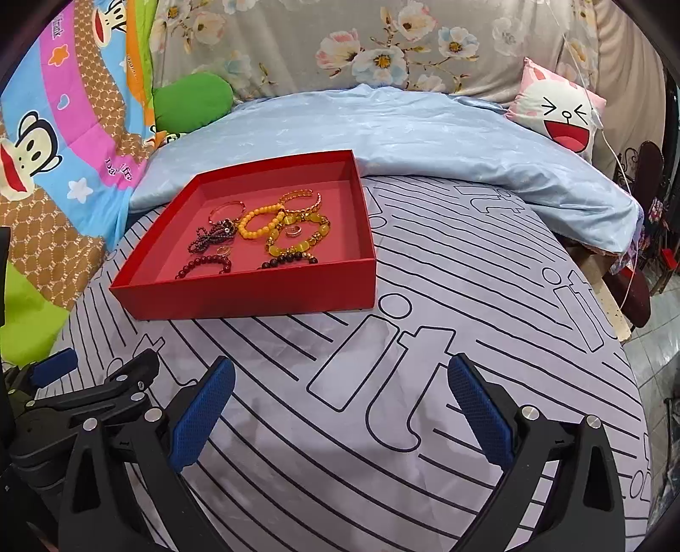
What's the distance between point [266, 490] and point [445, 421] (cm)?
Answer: That's roughly 11.7 cm.
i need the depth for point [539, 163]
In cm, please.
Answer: Roughly 36.9 cm.
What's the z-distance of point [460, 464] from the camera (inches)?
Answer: Looks like 4.7 in.
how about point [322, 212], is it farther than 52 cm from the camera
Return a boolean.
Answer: false
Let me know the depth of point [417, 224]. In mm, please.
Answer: The depth is 274 mm.
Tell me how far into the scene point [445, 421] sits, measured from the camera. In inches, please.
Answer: Approximately 5.5 in.
